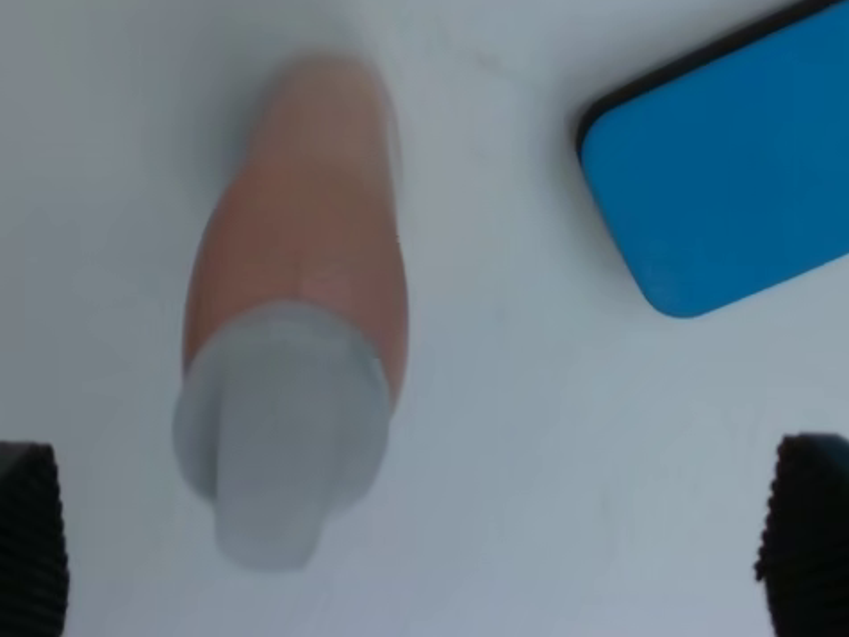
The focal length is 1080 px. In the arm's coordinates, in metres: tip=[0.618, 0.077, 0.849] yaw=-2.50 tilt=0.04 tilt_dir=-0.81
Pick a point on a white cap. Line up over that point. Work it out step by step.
White cap: at (280, 432)
Spot straight below the gripper: (402, 388)
Gap right in the picture ~ -0.015 m
Gap up in the picture ~ 0.000 m
Picture right, in the arm's axes = (cos(yaw), sin(yaw)) = (cos(-2.50), sin(-2.50)) = (-0.801, -0.598)
Picture up, in the arm's axes = (-sin(yaw), cos(yaw)) = (0.598, -0.801)
Move = gap right * picture right + gap up * picture up = -0.015 * (-0.801, -0.598) + 0.000 * (0.598, -0.801) = (0.012, 0.009) m
Target = tip + move = (0.618, 0.077) + (0.012, 0.009) = (0.630, 0.086) m
Distance to move = sqrt(0.012**2 + 0.009**2) = 0.015 m
Lined up to begin with (within 0.02 m)? 0.015 < 0.02, so yes
